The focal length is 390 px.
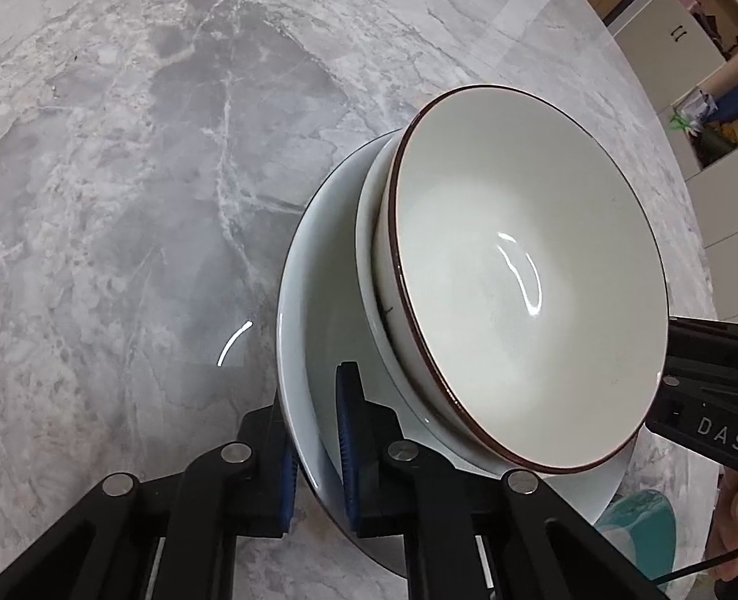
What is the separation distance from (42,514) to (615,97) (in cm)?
62.2

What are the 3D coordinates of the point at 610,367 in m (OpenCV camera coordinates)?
(0.093, 0.027, 0.126)

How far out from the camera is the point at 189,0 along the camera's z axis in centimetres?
17.9

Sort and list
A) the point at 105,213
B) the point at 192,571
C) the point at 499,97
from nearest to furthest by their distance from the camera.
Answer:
the point at 192,571
the point at 499,97
the point at 105,213

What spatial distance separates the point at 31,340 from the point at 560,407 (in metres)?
0.208

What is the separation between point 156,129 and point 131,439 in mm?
141

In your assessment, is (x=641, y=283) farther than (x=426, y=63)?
No

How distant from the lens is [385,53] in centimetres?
22.1

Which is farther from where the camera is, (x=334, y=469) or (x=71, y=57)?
(x=71, y=57)

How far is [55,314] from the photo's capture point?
120 mm

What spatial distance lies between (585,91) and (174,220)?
413mm

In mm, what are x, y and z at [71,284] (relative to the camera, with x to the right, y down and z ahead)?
(-121, -5, 125)

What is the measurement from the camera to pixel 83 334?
0.123 metres

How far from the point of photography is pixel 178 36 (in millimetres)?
170

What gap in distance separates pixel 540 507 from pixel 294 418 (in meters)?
0.060

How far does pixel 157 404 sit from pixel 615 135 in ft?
1.480

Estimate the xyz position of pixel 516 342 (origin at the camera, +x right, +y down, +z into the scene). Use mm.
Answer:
(60, 18, 149)

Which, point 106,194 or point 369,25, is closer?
point 106,194

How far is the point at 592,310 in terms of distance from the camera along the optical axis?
0.142 metres

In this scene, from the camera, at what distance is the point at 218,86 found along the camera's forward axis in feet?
0.561

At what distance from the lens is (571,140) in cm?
12.6

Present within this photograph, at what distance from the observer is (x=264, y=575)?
127 mm

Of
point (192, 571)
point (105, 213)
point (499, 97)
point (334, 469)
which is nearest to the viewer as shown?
point (192, 571)
